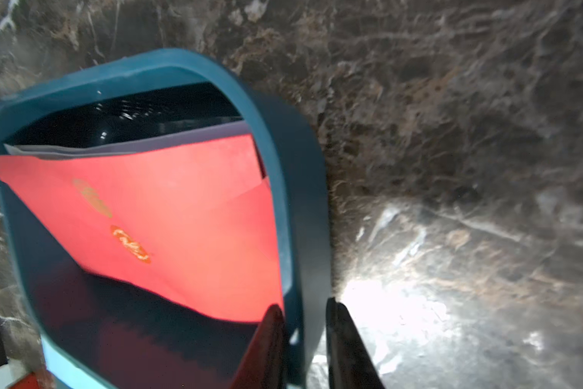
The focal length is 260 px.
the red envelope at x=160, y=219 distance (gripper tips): 78 millimetres.
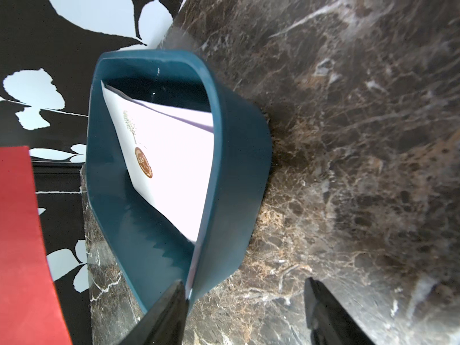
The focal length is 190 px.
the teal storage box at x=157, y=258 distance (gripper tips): 123 millimetres.
